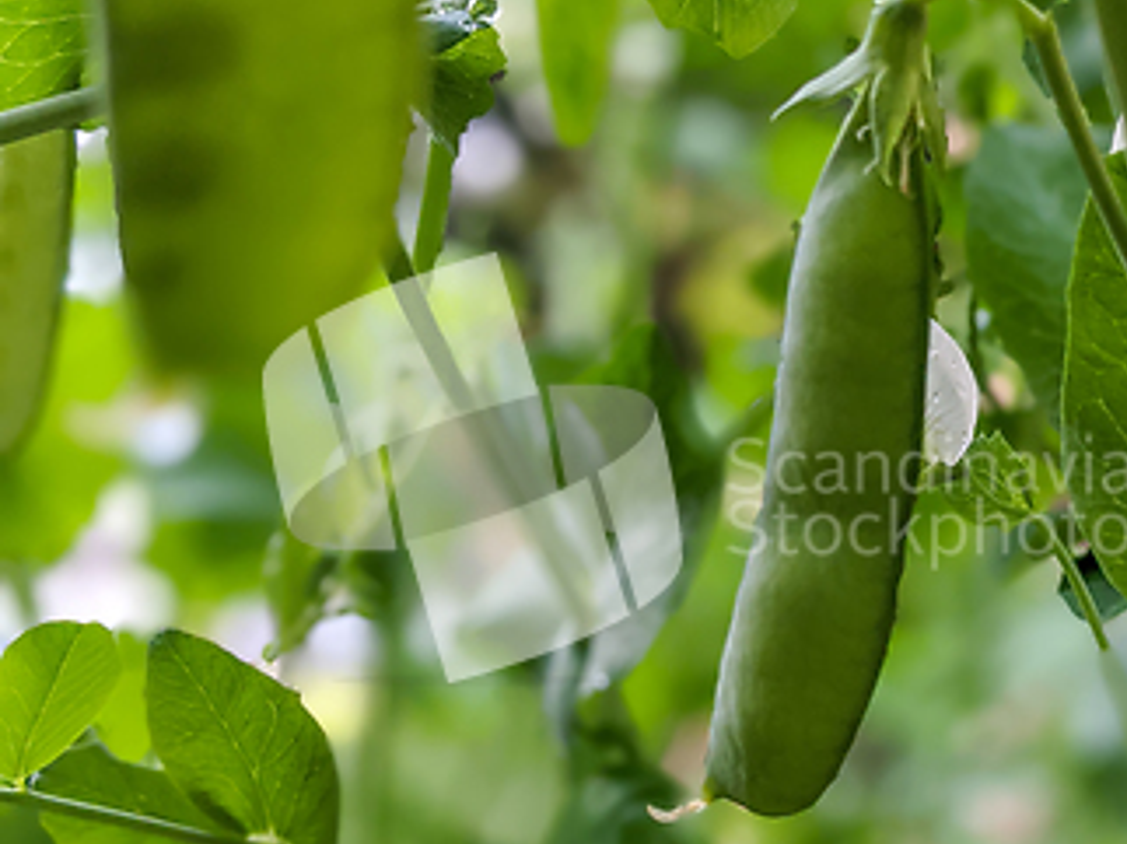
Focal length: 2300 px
- the pea pod seen at (834, 481) estimated length: 7.3 centimeters
- the pea pod seen at (834, 481) span across: 1.3 centimeters
- depth at the pea pod seen at (834, 481): 21.6 centimeters
